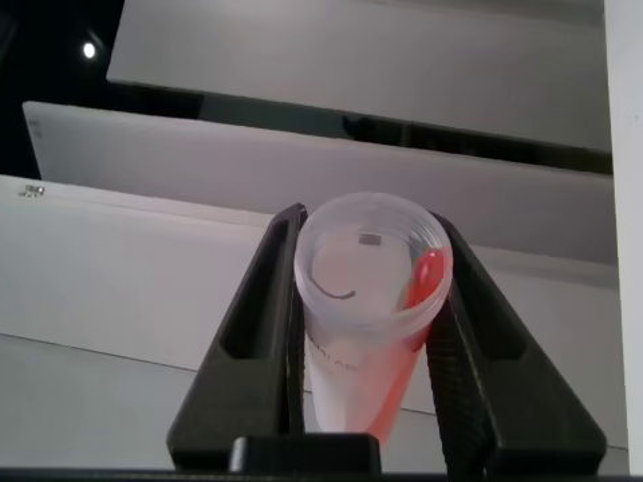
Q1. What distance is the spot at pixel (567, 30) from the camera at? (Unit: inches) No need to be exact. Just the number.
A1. 56

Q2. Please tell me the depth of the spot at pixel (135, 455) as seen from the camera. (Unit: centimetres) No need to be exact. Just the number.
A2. 102

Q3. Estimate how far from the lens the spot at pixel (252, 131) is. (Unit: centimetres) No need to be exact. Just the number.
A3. 102

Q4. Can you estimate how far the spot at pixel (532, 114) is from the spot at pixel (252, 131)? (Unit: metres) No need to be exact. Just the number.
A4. 0.93

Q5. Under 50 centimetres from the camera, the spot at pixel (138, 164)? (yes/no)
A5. No.

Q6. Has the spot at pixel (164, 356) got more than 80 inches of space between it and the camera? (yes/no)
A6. No.

